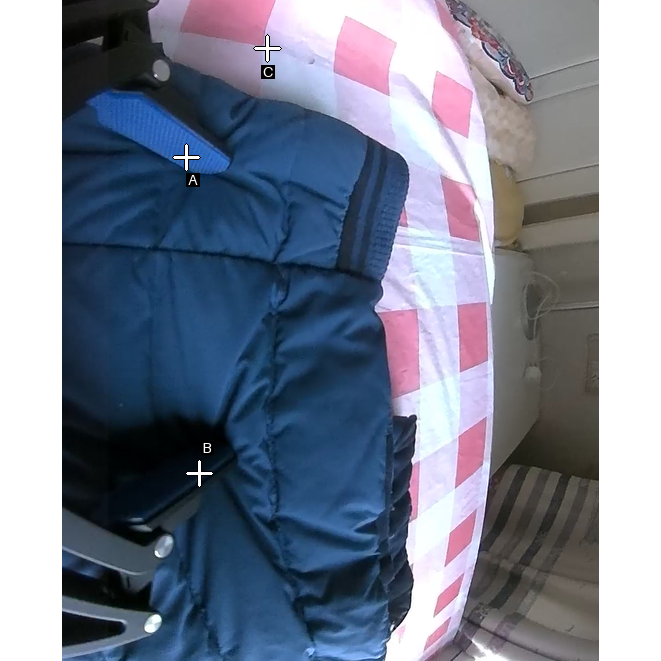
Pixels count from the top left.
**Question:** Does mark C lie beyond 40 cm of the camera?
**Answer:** no

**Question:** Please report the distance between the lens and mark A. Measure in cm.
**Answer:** 9

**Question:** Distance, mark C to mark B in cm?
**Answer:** 23

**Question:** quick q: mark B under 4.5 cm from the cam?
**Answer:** no

